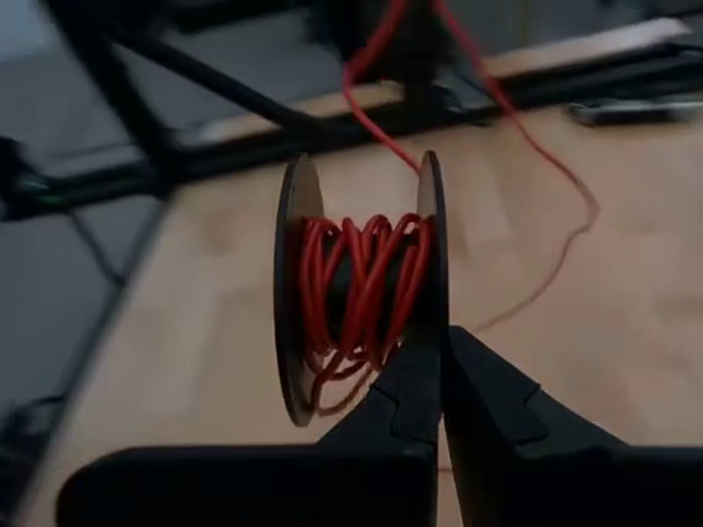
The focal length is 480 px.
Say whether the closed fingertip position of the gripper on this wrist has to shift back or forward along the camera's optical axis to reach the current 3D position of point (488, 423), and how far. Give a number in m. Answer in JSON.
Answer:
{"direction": "back", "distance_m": 0.044}

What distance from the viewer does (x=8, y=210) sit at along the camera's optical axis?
28.73 inches

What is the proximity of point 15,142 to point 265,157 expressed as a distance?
0.362 m

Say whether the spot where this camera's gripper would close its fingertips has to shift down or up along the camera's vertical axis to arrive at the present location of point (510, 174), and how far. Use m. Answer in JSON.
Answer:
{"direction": "up", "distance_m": 0.117}

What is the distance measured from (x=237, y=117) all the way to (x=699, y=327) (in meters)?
0.695

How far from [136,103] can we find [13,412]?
1.222 feet

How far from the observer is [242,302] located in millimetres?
487

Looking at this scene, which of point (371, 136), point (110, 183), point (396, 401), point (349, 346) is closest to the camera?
point (396, 401)

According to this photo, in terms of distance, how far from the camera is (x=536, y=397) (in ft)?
0.220

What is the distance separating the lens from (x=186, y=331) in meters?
0.480

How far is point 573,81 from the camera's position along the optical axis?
1.934ft

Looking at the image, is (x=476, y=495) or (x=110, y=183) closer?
(x=476, y=495)

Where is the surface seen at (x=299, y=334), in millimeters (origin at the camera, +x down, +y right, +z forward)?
(18, -13, 123)

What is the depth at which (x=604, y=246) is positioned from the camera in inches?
15.98

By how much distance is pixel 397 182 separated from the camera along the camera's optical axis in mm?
561

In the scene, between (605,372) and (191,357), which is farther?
(191,357)

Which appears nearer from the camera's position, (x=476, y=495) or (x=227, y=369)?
(x=476, y=495)

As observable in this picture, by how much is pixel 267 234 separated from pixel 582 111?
0.397m

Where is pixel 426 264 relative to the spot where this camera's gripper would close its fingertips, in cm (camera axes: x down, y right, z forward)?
(-1.9, -0.2, 0.7)

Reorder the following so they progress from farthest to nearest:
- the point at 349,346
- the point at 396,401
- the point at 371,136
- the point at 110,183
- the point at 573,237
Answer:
the point at 110,183, the point at 371,136, the point at 573,237, the point at 349,346, the point at 396,401

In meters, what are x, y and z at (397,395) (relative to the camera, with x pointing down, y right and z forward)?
(0.019, 0.007, 0.069)

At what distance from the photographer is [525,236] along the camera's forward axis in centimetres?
44.2

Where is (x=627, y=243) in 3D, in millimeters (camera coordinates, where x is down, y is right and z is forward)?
(-18, 245, 401)

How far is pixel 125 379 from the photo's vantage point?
17.99 inches

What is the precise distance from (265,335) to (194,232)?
0.726 ft

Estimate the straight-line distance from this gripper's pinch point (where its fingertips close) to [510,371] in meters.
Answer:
0.032

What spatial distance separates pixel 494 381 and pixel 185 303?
18.84 inches
